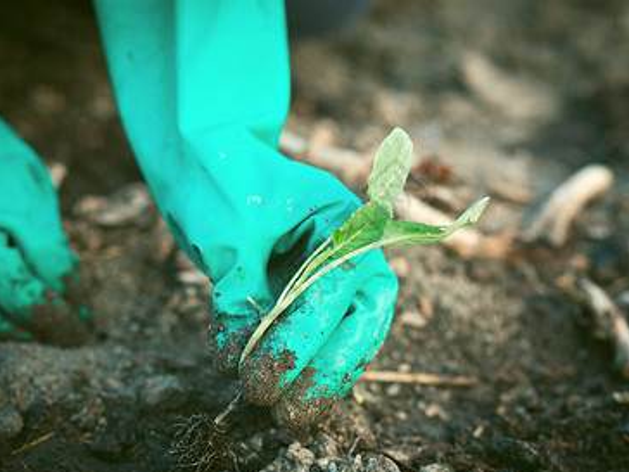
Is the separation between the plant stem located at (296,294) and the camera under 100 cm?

Yes.

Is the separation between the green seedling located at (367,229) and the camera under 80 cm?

Yes.

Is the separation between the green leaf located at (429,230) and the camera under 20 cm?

No.

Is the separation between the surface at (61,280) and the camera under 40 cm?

No.

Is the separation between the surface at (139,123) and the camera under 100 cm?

Yes.

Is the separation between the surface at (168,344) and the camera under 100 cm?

Yes.

